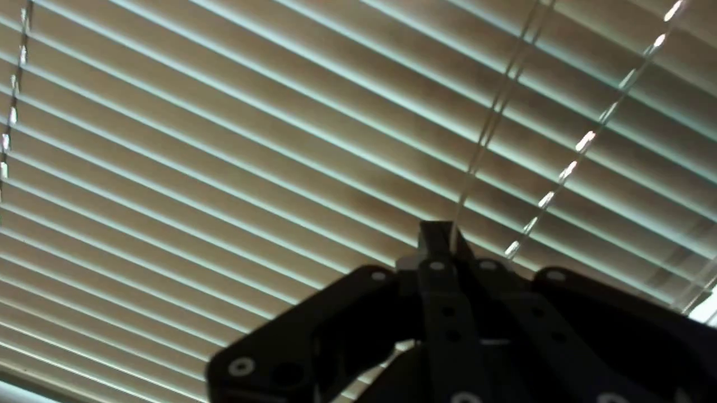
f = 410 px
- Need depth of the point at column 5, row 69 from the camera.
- 23.8 cm
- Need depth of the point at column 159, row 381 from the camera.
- 31.6 cm
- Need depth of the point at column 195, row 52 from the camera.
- 22.9 cm
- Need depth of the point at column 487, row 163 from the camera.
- 23.9 cm
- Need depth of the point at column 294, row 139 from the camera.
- 24.2 cm
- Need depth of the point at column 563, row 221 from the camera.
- 24.9 cm
